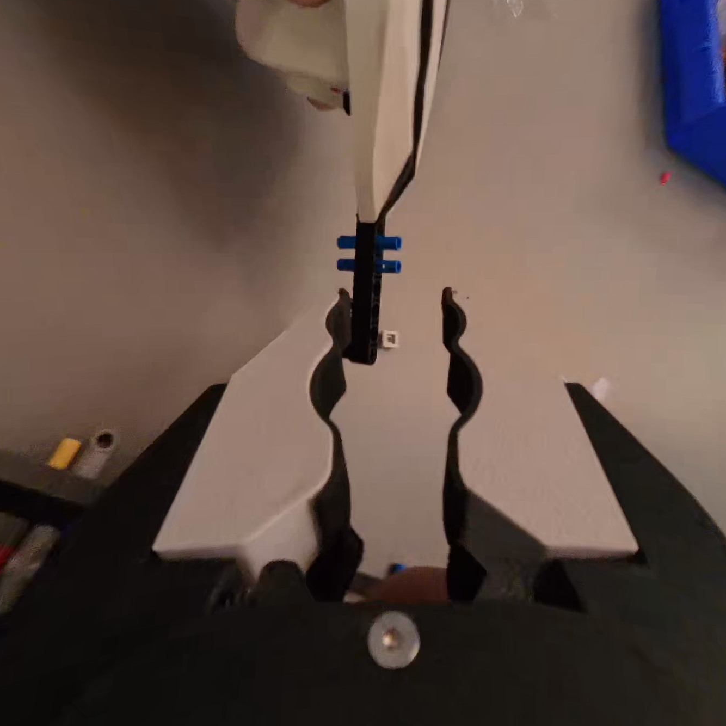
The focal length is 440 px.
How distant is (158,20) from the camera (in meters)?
0.19

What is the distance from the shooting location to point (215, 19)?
20.3cm

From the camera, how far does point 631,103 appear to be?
0.34 m

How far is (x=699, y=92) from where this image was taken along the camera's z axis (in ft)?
1.02

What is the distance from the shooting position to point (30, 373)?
0.520 ft

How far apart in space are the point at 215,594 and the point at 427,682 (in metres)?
0.03

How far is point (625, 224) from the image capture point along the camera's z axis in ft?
1.02

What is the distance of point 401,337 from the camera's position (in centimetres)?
21.9

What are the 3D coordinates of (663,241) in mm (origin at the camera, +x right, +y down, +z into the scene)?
(243, -99, 327)

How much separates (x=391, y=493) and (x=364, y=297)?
0.10m

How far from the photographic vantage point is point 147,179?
182mm

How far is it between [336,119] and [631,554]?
0.750ft

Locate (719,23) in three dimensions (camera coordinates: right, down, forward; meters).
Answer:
(0.297, -0.283, 0.323)

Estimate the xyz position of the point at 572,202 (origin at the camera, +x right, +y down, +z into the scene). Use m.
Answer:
(0.149, -0.114, 0.289)

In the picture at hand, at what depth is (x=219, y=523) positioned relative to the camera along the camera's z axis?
2.72 inches

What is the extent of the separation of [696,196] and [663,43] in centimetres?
14.9

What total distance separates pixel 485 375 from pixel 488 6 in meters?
0.32
